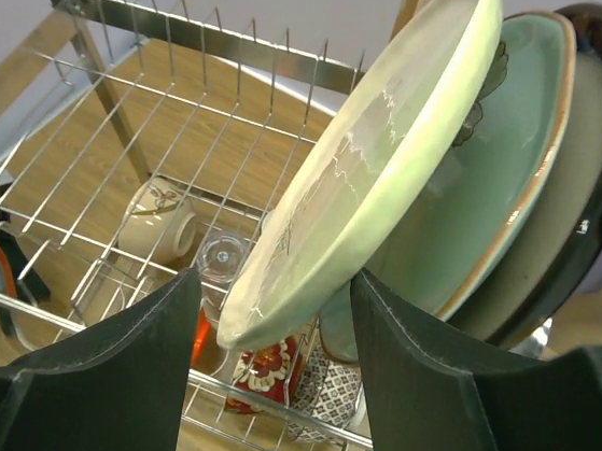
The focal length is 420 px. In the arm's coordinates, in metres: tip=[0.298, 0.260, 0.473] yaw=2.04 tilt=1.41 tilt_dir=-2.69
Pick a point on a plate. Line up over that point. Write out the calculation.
Plate: pixel (382, 177)
Spot straight below the gripper: (268, 418)
Error right in the image ≈ 0.030 m
Error up in the image ≈ 0.012 m
Image right, in the arm's axes = (cos(yaw), sin(yaw)) = (cos(2.04), sin(2.04)) = (-0.452, 0.892)
Image up, in the arm's axes = (-sin(yaw), cos(yaw)) = (-0.892, -0.452)
Move = error right × image right + error up × image up = 0.030 × (-0.452, 0.892) + 0.012 × (-0.892, -0.452) = (-0.024, 0.021) m
Target = tip + move = (0.298, 0.260) + (-0.024, 0.021) = (0.274, 0.281) m
Distance to move = √((-0.024)² + 0.021²) = 0.032 m
Lined up before the move (within 0.02 m)? 0.032 ≥ 0.02, so no
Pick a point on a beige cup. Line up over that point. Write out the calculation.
Beige cup: pixel (161, 211)
Spot straight below the gripper: (268, 418)
Error right in the image ≈ -0.136 m
Error up in the image ≈ 0.219 m
Image right, in the arm's axes = (cos(yaw), sin(yaw)) = (cos(2.04), sin(2.04)) = (-0.452, 0.892)
Image up, in the arm's axes = (-sin(yaw), cos(yaw)) = (-0.892, -0.452)
Move = error right × image right + error up × image up = -0.136 × (-0.452, 0.892) + 0.219 × (-0.892, -0.452) = (-0.134, -0.220) m
Target = tip + move = (0.298, 0.260) + (-0.134, -0.220) = (0.164, 0.040) m
Distance to move = √((-0.134)² + (-0.220)²) = 0.258 m
Lined up before the move (within 0.02 m)? 0.258 ≥ 0.02, so no
